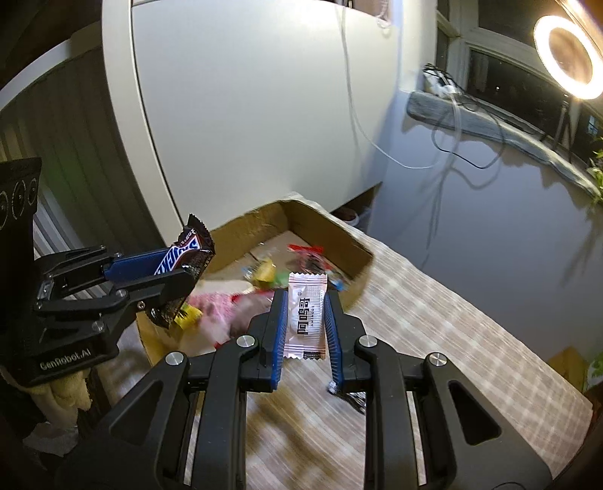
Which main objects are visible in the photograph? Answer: Robotic grippers, wrapped snacks, cardboard box, checked cloth, ring light, cables, window
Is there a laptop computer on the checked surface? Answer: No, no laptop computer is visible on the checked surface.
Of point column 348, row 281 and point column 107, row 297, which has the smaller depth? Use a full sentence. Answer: Between point column 107, row 297 and point column 348, row 281, the nearer to the camera turns out to be point column 107, row 297.
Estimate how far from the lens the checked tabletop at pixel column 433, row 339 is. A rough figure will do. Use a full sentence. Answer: From the viewpoint of this photo, the checked tabletop at pixel column 433, row 339 is 0.23 m away.
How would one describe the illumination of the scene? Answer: The scene is lit artificially, with a bright, overexposed glow at the upper right and darker areas towards the left.
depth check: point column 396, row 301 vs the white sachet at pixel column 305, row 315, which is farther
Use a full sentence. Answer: Measured from the camera, the farther of point column 396, row 301 and the white sachet at pixel column 305, row 315 is point column 396, row 301.
